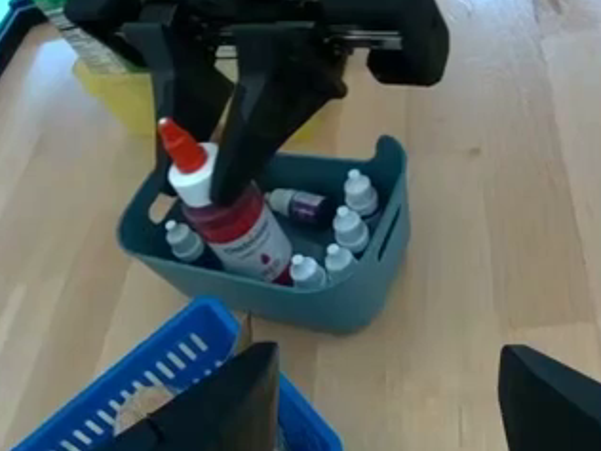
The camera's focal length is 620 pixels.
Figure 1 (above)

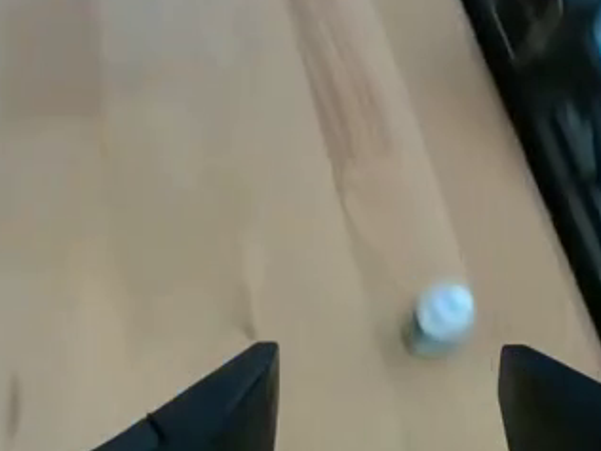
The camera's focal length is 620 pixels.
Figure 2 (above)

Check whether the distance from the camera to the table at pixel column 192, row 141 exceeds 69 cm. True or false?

false

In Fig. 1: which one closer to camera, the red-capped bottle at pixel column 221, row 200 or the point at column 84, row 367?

the red-capped bottle at pixel column 221, row 200

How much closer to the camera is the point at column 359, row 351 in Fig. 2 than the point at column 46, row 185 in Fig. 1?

27.0 cm

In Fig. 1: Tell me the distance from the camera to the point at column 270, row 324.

around 35.1 cm

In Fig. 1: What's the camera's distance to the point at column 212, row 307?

around 29.5 cm

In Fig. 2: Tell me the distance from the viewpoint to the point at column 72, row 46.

around 30.2 cm

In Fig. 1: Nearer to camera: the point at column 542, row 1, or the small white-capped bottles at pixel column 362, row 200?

the small white-capped bottles at pixel column 362, row 200

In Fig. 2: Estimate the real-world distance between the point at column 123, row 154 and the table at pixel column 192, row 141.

around 3.1 cm

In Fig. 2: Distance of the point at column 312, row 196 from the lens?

around 27.7 cm

